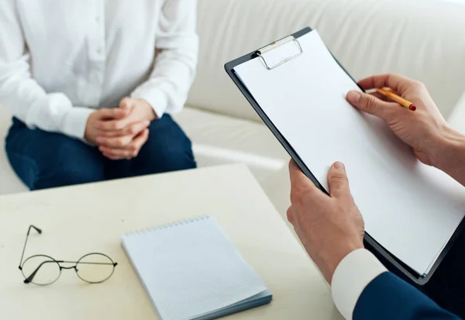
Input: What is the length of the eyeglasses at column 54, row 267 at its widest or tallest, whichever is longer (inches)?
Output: Around 4.4 inches.
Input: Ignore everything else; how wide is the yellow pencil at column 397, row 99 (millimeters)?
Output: Around 7 millimeters.
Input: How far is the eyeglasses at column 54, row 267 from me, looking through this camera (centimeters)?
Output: Around 90.8 centimeters.
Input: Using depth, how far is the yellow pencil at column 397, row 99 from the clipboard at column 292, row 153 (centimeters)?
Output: Around 18.7 centimeters.
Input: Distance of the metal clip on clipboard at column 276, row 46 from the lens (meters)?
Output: Around 0.877 meters.
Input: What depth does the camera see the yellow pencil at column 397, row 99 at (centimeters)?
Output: Around 94.6 centimeters.
